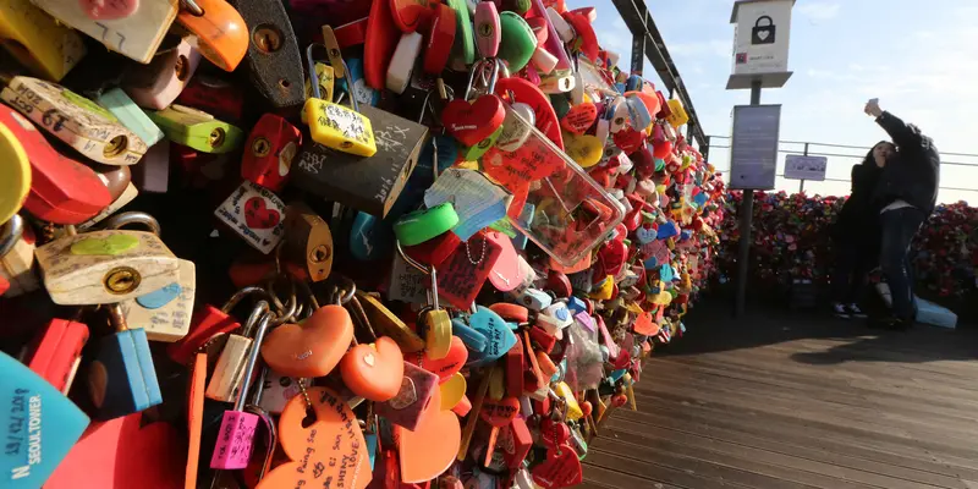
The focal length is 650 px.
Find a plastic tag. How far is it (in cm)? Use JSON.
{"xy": [468, 199], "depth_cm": 42.5}
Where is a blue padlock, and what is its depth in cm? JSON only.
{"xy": [122, 372], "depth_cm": 26.5}
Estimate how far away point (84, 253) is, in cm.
26.3
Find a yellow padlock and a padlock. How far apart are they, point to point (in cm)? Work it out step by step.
Yellow padlock: at (338, 120), depth ~ 34.3 cm
Padlock: at (237, 417), depth ~ 31.2 cm
Offset across the image ~ 15.4 cm
Depth offset = 34.3 - 31.2 = 3.1 cm
Total distance = sqrt(offset across the image**2 + depth offset**2) = sqrt(15.4**2 + 3.1**2) = 15.7 cm
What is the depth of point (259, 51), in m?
0.337
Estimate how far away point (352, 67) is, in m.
0.414
